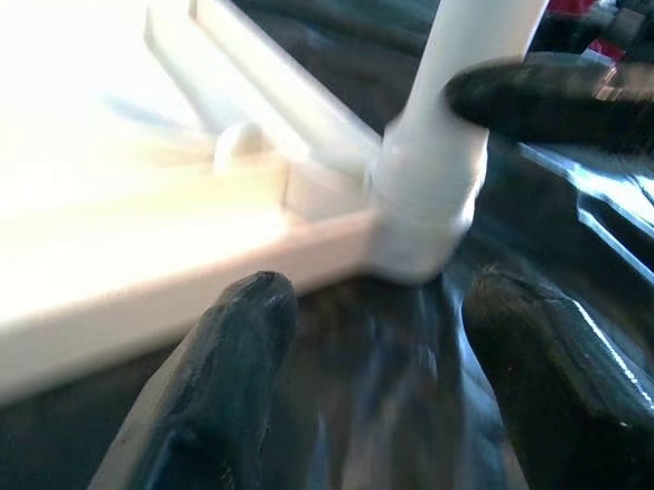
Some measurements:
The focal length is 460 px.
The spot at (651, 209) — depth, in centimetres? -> 30.2 cm
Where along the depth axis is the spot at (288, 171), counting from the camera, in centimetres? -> 20.8 cm
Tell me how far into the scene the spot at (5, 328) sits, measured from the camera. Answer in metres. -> 0.121 m
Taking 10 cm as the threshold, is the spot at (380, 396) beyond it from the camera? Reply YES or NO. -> YES
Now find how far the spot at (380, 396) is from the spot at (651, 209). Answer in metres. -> 0.258 m
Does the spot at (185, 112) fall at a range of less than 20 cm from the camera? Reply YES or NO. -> NO
